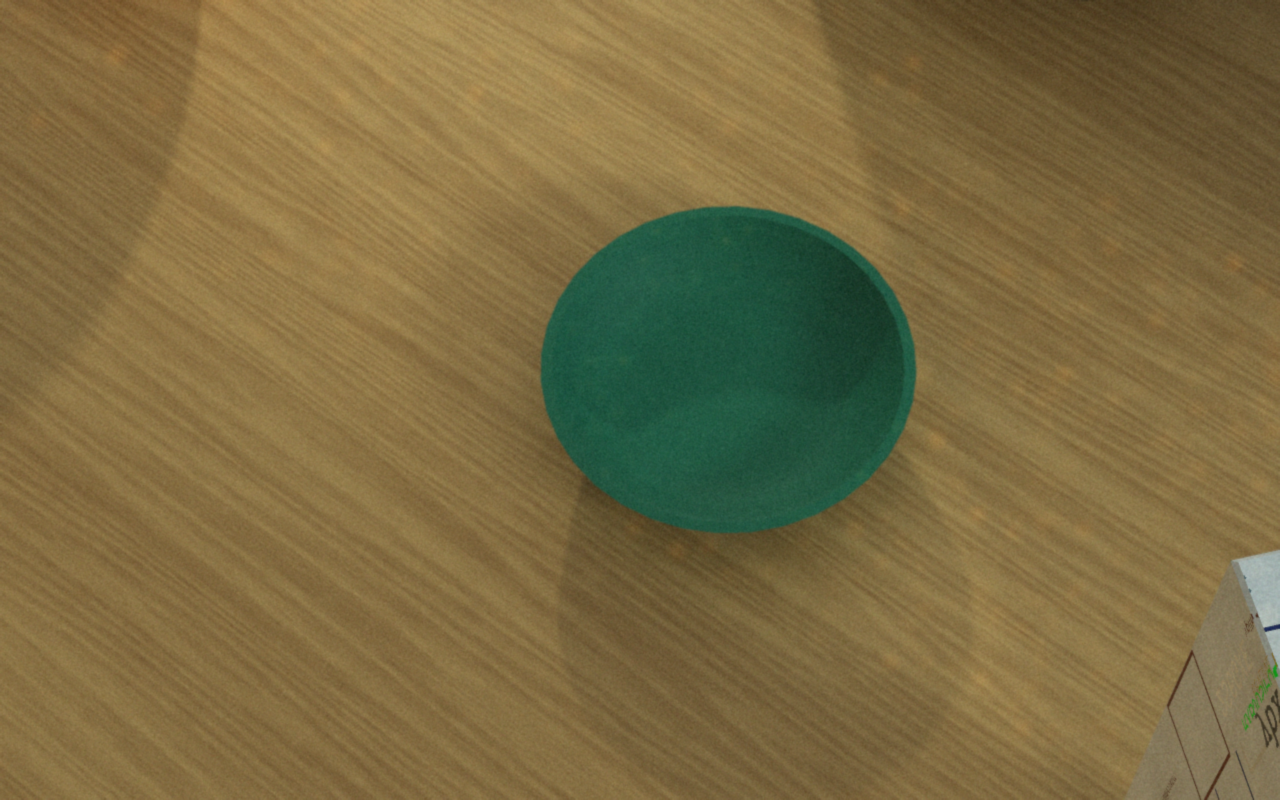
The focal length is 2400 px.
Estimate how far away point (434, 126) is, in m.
0.676
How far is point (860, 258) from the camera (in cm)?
62.7
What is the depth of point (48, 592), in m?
0.610
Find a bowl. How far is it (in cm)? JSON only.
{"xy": [728, 369], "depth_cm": 63.1}
